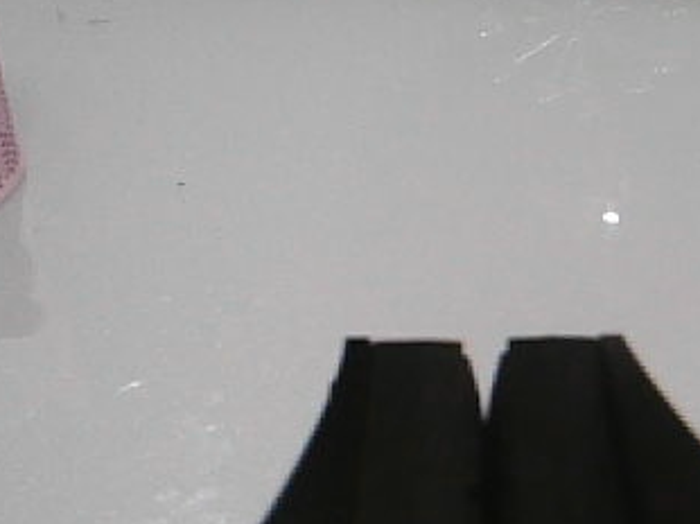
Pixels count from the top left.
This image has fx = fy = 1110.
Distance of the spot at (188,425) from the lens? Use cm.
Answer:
34.3 centimetres
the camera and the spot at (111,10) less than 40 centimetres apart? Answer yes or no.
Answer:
no
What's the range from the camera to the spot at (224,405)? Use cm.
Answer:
34.9 centimetres
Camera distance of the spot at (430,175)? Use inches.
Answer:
17.3 inches
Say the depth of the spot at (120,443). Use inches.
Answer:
13.3 inches
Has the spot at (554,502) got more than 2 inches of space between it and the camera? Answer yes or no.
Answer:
yes
